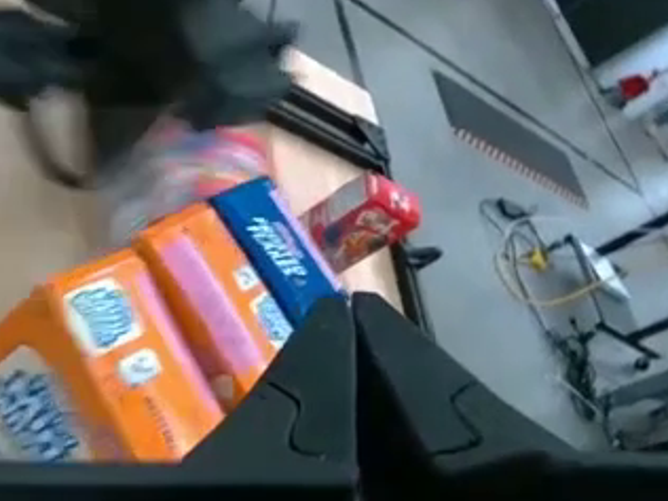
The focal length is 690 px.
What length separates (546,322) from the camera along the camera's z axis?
325.2cm

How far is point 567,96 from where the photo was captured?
5.221 m

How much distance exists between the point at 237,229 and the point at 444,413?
222mm

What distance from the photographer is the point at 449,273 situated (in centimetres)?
285.1

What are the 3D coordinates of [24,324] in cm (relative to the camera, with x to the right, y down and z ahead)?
(-10.2, 2.4, 21.8)

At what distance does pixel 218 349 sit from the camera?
0.818 ft

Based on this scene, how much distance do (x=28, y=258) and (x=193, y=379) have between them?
16.7 centimetres

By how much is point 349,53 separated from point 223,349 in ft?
10.334

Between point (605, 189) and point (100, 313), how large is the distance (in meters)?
4.619

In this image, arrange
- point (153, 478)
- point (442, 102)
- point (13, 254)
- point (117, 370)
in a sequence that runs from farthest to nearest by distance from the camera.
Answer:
point (442, 102), point (13, 254), point (117, 370), point (153, 478)

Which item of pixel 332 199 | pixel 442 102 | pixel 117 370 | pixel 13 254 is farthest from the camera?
pixel 442 102

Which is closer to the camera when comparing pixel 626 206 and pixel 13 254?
pixel 13 254

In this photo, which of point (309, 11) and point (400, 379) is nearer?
point (400, 379)

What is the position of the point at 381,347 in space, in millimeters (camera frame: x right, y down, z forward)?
(6, 12, 85)

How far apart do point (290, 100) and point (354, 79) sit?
2.314 m

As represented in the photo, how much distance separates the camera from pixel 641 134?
497.3 cm

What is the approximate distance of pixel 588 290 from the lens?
11.556 feet

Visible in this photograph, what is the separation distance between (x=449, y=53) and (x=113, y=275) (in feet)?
13.641

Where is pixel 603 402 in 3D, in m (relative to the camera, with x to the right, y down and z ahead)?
(1.084, 0.613, 2.920)

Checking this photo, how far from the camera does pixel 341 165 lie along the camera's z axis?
3.096 ft

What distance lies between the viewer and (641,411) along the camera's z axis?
280.4 cm

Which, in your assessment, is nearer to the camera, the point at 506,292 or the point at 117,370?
the point at 117,370

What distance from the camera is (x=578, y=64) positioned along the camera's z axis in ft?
17.504
